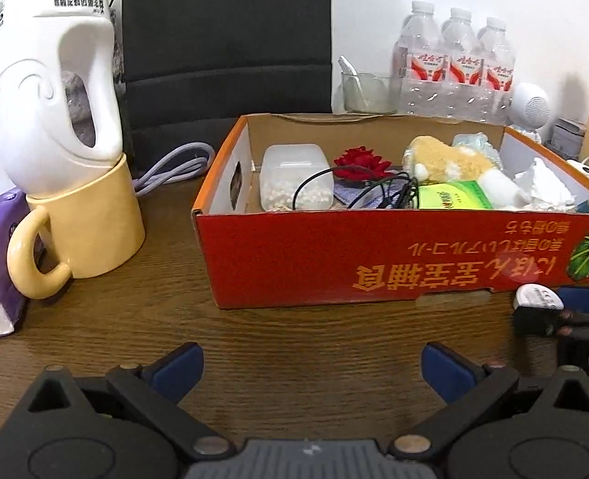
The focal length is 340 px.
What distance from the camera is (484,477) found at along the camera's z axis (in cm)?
4.1

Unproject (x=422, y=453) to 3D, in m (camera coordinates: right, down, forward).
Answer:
(0.024, 0.040, 0.053)

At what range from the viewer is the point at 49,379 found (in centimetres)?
7.2

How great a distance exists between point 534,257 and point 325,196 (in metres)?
0.179

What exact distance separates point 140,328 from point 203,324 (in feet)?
0.143

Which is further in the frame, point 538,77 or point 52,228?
point 538,77

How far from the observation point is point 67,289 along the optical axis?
0.234 meters

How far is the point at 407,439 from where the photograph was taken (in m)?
0.057

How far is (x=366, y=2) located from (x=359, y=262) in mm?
420

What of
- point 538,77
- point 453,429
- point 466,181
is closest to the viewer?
point 453,429

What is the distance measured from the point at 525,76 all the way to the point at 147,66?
1.921 feet

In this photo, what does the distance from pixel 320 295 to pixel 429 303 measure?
73 millimetres

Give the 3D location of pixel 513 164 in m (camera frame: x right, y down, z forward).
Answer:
(0.263, -0.095, 0.349)

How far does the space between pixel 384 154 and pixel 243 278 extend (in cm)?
25.9

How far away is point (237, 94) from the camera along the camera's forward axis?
374 mm

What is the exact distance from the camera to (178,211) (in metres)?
0.329

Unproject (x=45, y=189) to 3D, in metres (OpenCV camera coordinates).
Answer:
(-0.179, -0.039, 0.198)

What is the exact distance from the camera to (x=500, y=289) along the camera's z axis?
21.0 centimetres

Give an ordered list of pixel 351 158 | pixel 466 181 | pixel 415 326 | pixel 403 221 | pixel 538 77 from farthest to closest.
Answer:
pixel 538 77 > pixel 351 158 > pixel 466 181 > pixel 415 326 > pixel 403 221

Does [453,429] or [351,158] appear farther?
[351,158]

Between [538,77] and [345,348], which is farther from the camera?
[538,77]

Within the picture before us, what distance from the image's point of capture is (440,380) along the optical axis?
0.369ft

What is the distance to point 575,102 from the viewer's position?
1.500ft
